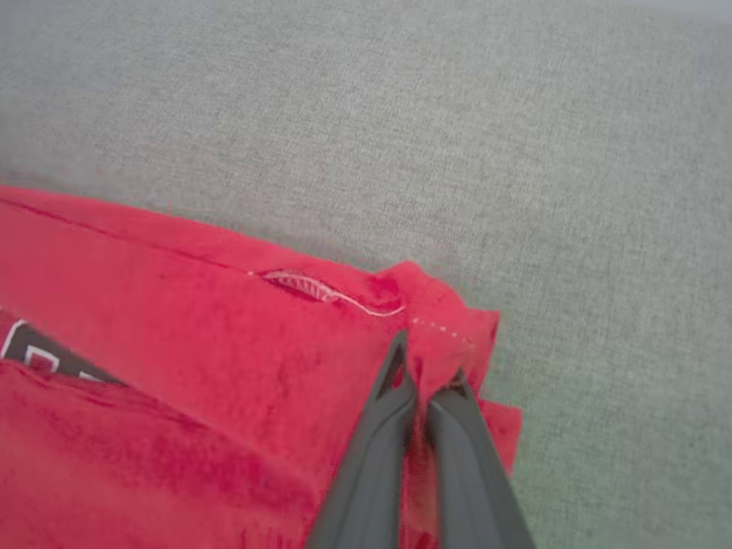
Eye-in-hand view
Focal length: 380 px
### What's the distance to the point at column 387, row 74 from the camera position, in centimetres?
around 21 cm

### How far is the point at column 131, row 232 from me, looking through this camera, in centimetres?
around 18 cm

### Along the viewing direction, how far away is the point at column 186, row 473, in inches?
around 6 in

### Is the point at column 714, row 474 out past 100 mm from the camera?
yes

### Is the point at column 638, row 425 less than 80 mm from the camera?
no

